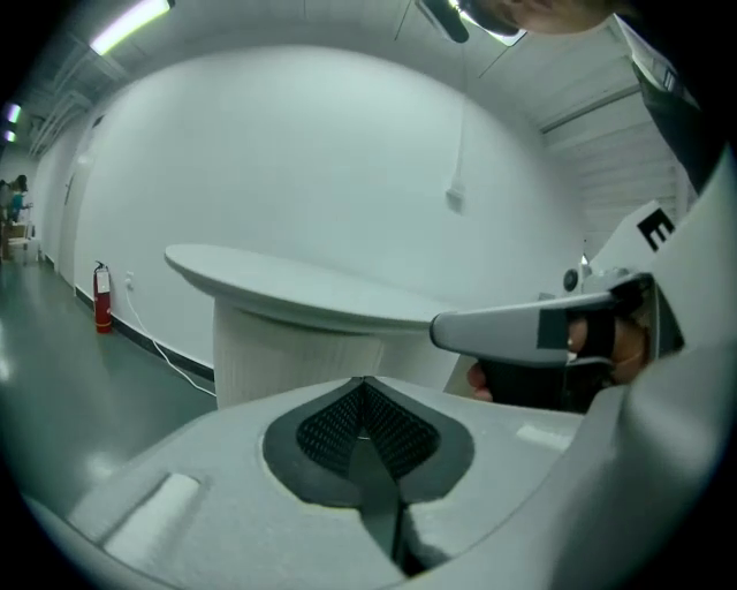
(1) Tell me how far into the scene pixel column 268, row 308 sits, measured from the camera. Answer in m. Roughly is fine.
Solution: 0.14 metres
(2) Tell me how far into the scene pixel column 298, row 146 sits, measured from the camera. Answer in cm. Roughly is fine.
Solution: 62 centimetres
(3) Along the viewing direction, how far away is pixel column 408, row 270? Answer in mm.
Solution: 800 millimetres
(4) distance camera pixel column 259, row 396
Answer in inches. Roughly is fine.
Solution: 8 inches
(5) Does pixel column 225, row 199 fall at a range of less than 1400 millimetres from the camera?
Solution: Yes
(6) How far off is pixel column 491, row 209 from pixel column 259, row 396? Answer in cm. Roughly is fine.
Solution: 125 centimetres
